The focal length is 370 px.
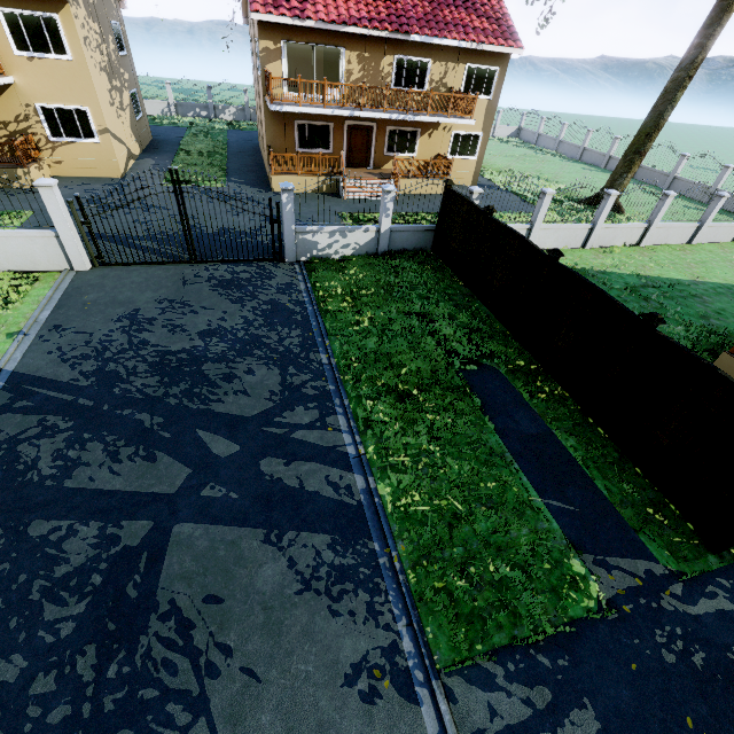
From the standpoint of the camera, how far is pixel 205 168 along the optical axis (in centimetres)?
2092

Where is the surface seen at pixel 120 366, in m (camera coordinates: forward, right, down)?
(8.25, -5.53, -0.01)

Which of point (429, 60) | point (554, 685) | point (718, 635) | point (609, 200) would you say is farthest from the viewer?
point (429, 60)

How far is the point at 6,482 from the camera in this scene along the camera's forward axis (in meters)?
6.00

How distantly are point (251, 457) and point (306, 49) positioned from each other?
2569cm

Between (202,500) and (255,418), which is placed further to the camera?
(255,418)

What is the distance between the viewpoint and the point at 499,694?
451 centimetres

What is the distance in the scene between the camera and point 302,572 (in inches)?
212

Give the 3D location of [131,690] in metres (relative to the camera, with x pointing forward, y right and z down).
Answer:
(4.25, -2.73, 3.75)

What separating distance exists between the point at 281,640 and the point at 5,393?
737cm

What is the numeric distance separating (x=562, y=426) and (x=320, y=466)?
5.21 metres

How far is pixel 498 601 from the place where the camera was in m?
5.27

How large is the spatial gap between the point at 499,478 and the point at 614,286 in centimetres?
1059

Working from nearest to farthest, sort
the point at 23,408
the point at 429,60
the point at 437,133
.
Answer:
1. the point at 23,408
2. the point at 429,60
3. the point at 437,133

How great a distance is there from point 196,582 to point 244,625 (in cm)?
93

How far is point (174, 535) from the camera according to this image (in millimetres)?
5605

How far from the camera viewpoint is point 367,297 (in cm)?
1147

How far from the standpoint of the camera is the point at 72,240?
10.7 metres

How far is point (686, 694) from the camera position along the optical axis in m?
4.60

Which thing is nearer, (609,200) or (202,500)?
(202,500)

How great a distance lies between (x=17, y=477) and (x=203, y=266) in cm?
793

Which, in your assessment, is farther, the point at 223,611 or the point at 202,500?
the point at 202,500

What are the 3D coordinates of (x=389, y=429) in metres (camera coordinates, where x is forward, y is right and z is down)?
(7.55, 0.46, 1.29)
